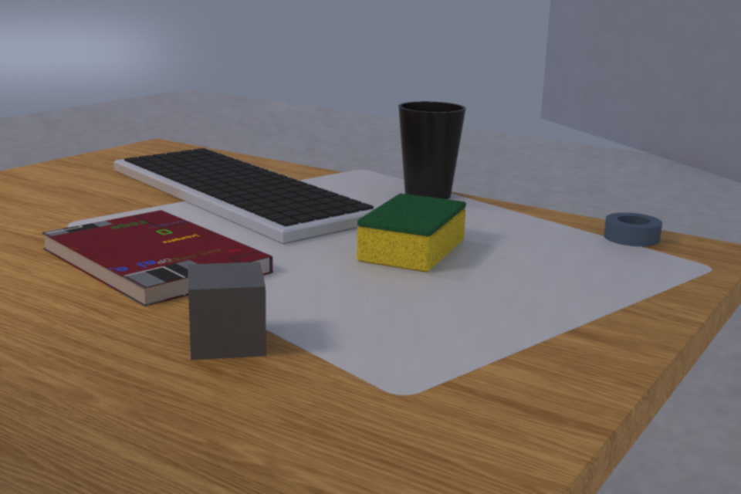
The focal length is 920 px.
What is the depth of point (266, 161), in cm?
120.6
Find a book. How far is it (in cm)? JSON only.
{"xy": [147, 253], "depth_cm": 79.1}
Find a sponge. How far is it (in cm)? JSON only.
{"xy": [411, 231], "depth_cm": 80.5}
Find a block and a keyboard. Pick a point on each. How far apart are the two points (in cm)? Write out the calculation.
Block: at (227, 310), depth: about 62.4 cm
Keyboard: at (247, 194), depth: about 98.4 cm
Offset across the image: about 10.5 cm
Depth offset = 98.4 - 62.4 = 36.0 cm
Total distance = sqrt(offset across the image^2 + depth offset^2) = sqrt(10.5^2 + 36.0^2) = 37.5 cm
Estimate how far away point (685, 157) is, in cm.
497.2
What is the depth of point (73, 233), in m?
0.839
